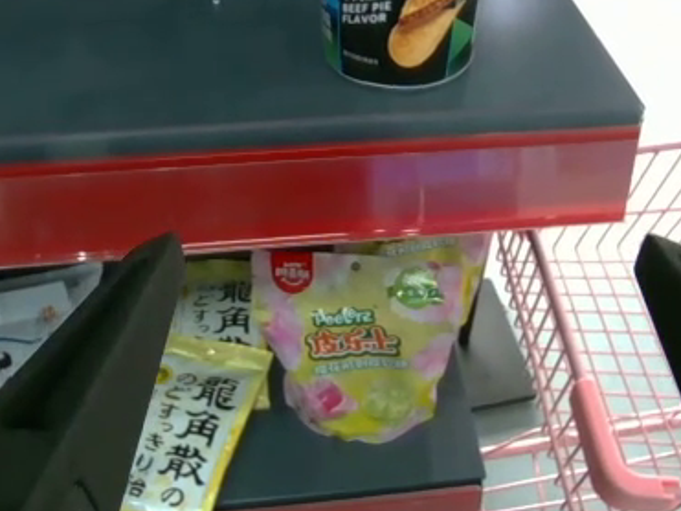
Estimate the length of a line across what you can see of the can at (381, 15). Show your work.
True size ~ 6.0 cm
Opposite edges: (322, 15), (474, 15)
Apparent size = 474 - 322 = 152 px
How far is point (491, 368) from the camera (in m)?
1.201
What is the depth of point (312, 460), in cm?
56.1
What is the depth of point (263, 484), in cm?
54.8
